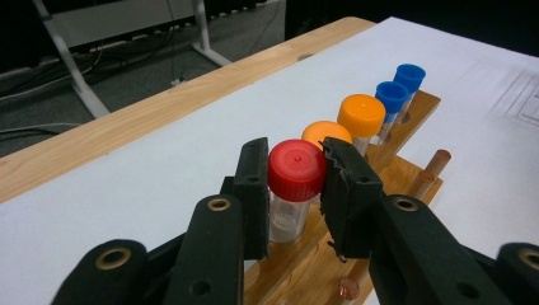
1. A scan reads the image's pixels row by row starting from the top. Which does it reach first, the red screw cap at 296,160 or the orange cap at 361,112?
the orange cap
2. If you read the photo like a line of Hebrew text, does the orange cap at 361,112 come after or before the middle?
before
